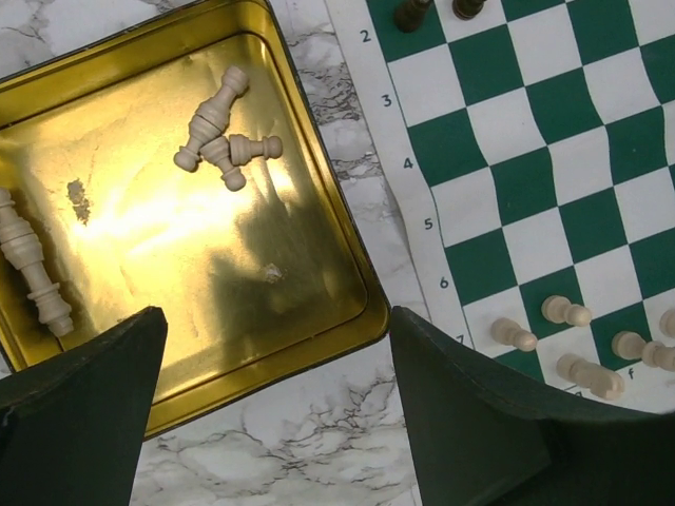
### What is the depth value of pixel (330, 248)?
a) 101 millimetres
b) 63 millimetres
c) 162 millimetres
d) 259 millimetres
d)

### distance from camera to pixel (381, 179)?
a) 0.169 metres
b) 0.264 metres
b)

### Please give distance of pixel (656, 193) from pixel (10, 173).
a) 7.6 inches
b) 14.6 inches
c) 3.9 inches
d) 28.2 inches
b)

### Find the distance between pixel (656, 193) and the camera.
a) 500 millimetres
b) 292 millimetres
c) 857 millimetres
b)

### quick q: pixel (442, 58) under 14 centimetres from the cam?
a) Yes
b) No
b)

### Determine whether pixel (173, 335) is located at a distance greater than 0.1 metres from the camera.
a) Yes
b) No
a)

